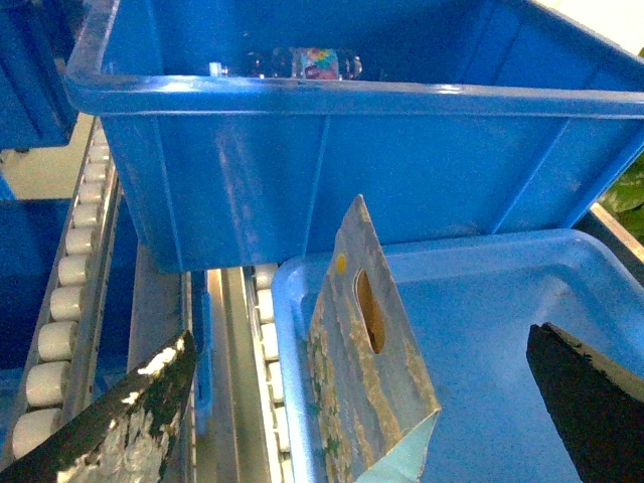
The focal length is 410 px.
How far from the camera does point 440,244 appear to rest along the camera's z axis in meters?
0.389

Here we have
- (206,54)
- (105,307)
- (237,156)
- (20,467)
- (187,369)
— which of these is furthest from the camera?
(206,54)

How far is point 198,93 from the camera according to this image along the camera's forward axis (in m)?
0.219

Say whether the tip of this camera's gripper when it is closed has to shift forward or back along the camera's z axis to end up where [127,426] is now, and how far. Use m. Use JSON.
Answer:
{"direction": "back", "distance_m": 0.030}

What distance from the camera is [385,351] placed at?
18.3cm

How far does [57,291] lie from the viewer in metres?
0.349

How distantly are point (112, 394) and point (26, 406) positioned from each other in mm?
294

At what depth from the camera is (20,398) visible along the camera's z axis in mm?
295

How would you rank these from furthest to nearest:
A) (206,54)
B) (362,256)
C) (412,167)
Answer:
(206,54)
(412,167)
(362,256)

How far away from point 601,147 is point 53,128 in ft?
1.866

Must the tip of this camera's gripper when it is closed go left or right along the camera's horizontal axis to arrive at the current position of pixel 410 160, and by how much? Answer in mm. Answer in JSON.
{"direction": "right", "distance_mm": 48}

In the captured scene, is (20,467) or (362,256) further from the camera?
(362,256)

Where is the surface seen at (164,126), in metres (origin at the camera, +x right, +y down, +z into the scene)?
(-0.096, -0.070, 0.229)

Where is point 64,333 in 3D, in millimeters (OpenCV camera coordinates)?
(-218, 69, 325)

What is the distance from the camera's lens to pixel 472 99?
270 mm

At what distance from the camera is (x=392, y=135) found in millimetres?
278

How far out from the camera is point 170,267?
0.328m

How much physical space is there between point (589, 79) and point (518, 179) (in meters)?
0.169

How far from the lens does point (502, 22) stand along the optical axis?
1.733ft

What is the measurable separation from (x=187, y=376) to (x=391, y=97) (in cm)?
21.3

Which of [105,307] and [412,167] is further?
[105,307]

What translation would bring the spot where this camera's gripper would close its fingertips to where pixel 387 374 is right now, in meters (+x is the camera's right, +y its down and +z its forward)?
(0.015, 0.033, 0.080)

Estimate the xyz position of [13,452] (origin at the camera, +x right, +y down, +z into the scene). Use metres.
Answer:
(-0.212, 0.135, 0.266)

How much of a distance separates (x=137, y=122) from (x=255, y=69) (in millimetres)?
335

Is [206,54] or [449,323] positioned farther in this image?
[206,54]

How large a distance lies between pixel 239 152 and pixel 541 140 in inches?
9.32

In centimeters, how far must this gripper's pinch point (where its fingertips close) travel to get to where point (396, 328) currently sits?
7.8
